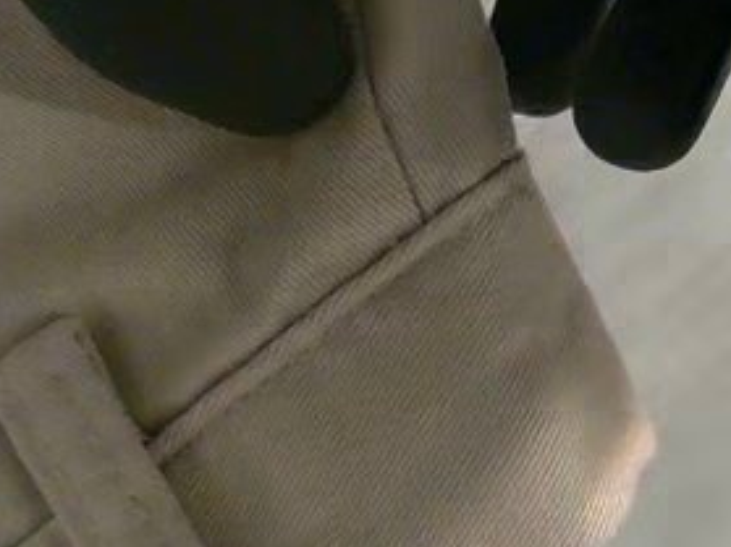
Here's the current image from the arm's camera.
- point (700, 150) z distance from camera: 53.7 centimeters.
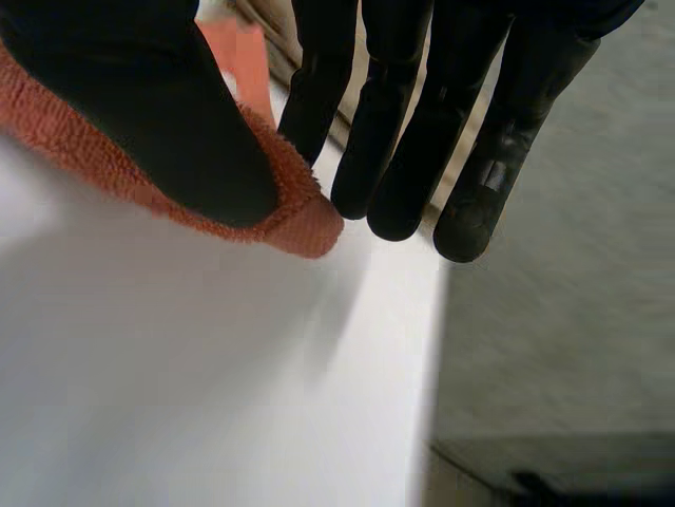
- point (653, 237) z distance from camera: 65.4 centimeters.
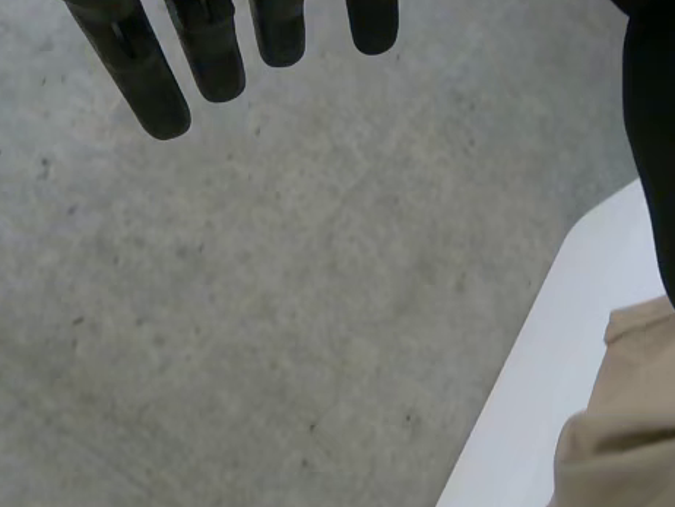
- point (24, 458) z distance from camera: 53.6 centimeters.
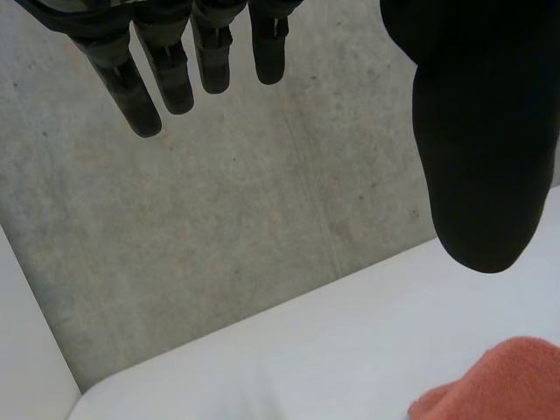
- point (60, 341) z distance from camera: 64.9 centimeters.
